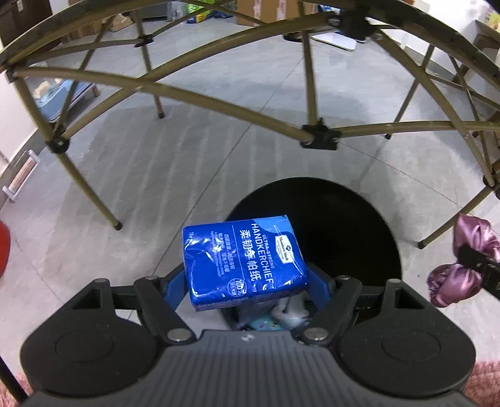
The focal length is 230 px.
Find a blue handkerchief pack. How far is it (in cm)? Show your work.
Location: (242, 261)
Edges: (184, 269), (301, 255)
Apparent size = sqrt((301 - 184)^2 + (269 - 255)^2) = 118 px
True size: about 7.1 cm
Depth = focal length * true size / apparent size = 230 * 7.1 / 118 = 13.8 cm
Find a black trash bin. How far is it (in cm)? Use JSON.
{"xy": [337, 225], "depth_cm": 32.7}
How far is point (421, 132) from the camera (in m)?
0.784
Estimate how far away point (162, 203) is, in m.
0.572
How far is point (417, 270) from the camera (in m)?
0.498
